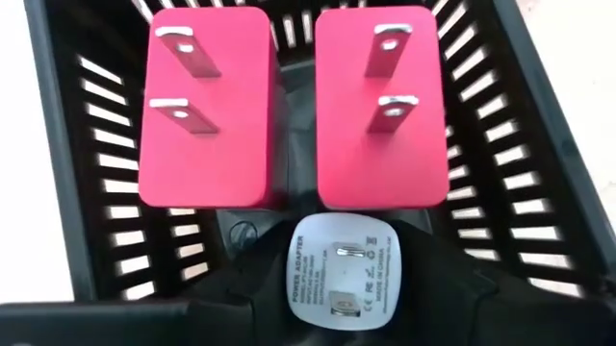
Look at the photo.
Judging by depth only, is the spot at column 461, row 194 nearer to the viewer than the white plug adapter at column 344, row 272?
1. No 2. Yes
1. No

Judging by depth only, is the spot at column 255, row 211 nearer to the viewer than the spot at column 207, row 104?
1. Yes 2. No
2. No

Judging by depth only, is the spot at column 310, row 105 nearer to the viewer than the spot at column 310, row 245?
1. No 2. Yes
1. No

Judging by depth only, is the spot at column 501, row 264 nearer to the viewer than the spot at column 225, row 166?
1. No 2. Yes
1. No

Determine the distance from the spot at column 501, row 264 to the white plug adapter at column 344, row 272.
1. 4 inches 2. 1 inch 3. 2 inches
3. 2 inches

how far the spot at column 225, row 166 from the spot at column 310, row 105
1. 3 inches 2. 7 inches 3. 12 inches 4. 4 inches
1. 3 inches

